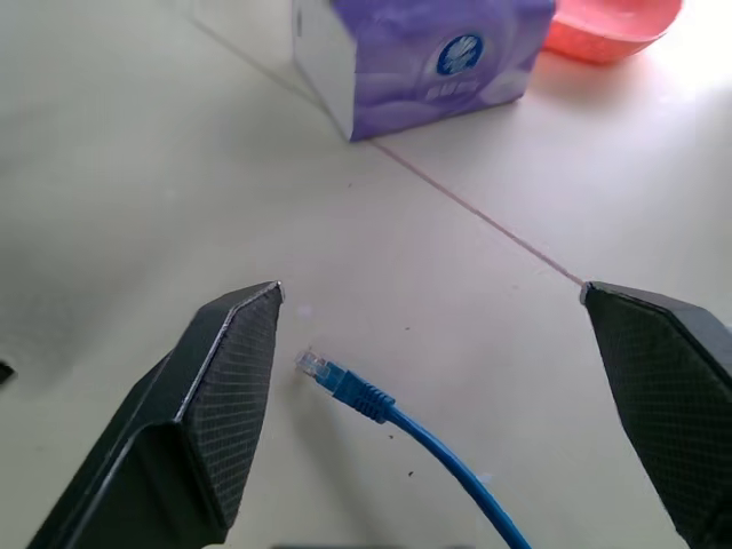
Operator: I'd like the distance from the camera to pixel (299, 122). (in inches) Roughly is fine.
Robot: 10 inches.
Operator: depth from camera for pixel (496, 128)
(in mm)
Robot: 266 millimeters.
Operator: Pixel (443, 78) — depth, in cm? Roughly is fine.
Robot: 24 centimeters.
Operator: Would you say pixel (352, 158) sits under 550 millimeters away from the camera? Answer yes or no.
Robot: Yes.
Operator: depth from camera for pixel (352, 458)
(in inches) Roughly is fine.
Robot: 6 inches.
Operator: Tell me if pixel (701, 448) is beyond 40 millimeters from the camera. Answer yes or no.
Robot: Yes.
